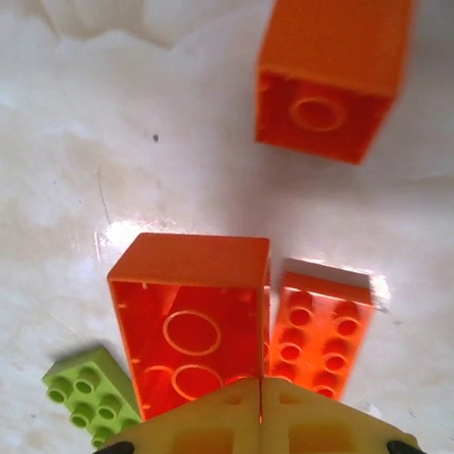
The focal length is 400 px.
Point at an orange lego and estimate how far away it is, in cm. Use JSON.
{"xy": [331, 60], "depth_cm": 8.6}
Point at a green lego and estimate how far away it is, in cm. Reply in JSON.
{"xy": [87, 381], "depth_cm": 16.4}
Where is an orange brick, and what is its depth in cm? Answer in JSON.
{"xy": [324, 315], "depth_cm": 13.6}
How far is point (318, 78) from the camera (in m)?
0.085
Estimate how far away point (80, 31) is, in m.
0.117
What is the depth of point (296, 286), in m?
0.136
